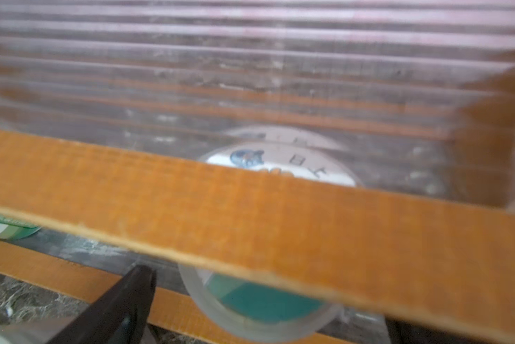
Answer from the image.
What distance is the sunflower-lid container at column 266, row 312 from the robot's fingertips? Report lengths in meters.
0.011 m from the fingertips.

